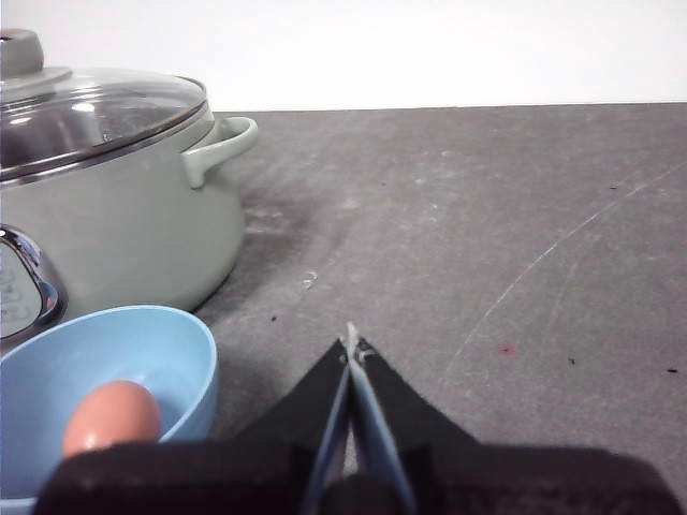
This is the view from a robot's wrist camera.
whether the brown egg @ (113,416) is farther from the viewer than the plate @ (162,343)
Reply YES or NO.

NO

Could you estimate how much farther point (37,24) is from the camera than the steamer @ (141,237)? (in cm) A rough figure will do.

roughly 54 centimeters

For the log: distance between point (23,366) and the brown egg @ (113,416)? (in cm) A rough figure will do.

roughly 6 centimeters

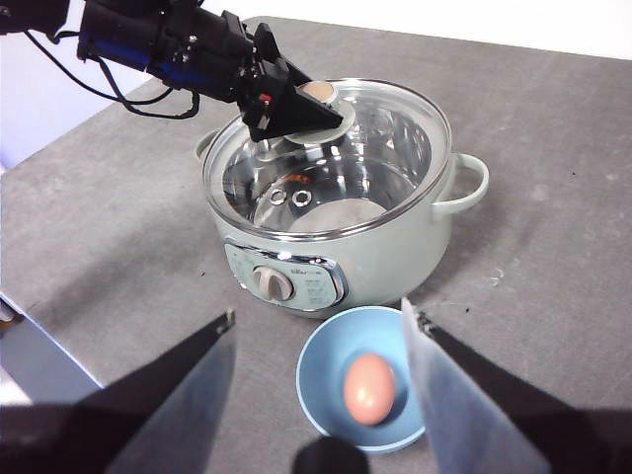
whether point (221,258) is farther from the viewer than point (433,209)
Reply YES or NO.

YES

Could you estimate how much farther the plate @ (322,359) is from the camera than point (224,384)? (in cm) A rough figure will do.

roughly 27 centimeters

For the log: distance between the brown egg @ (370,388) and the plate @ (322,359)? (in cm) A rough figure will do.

roughly 5 centimeters

